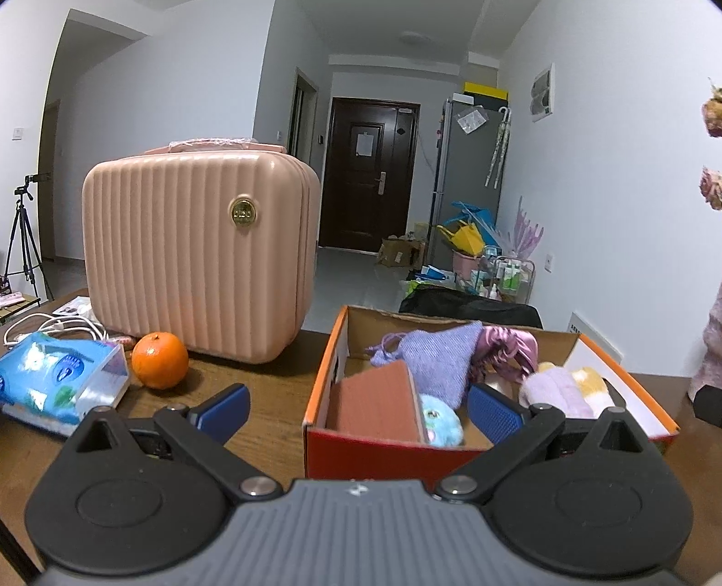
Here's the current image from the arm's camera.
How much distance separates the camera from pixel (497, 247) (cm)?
Approx. 207.2cm
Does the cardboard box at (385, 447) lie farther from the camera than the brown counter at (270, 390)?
No
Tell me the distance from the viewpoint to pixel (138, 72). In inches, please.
Approx. 84.5in
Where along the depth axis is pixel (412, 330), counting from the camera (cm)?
Approx. 40.5cm
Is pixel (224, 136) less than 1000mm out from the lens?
No
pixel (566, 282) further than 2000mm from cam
No
